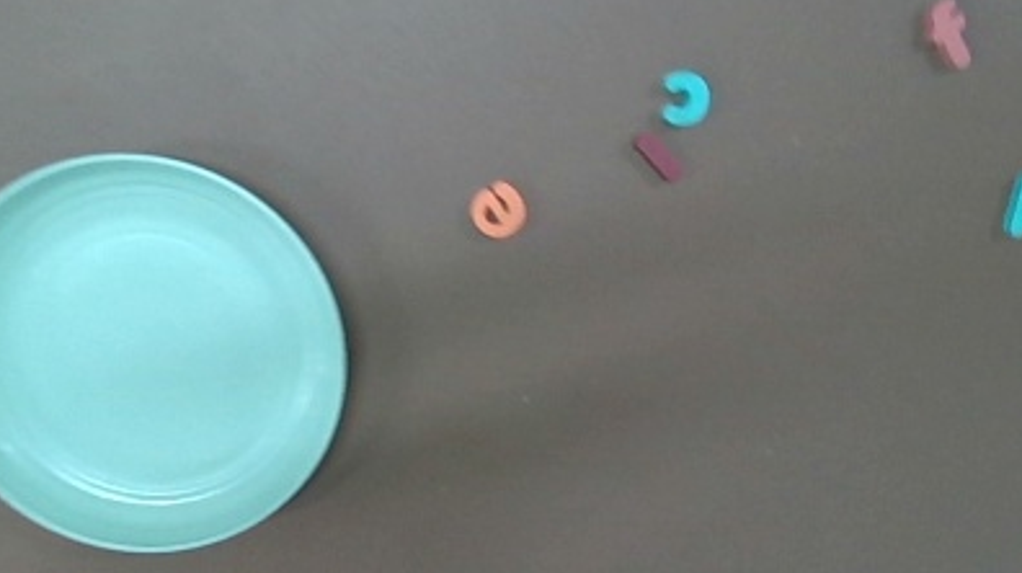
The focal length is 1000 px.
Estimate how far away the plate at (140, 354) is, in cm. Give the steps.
True size ≈ 19.6 cm
Edges: (135, 156), (135, 551)
Apparent size = 551 - 156 = 395 px
Distance = focal length × true size / apparent size = 1000 × 19.6 / 395 = 49.6 cm
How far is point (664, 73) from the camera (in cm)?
48.1
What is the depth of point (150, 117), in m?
0.473
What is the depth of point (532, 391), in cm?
51.9
